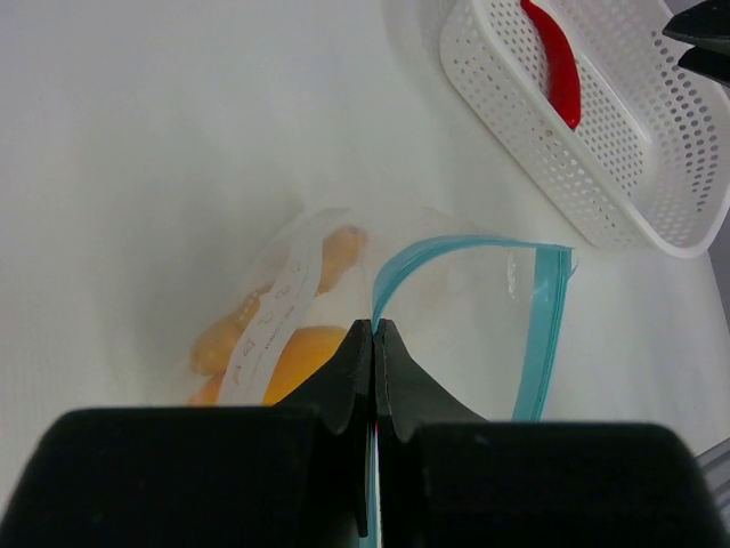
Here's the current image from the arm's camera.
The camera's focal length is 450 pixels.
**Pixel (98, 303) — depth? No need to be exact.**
Approx. 28 centimetres.

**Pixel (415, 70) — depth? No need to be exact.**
Approx. 42 centimetres.

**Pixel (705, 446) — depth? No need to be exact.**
Approx. 52 centimetres.

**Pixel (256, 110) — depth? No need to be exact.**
Approx. 35 centimetres.

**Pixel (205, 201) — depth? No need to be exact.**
Approx. 32 centimetres.

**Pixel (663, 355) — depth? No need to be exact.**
Approx. 51 centimetres.

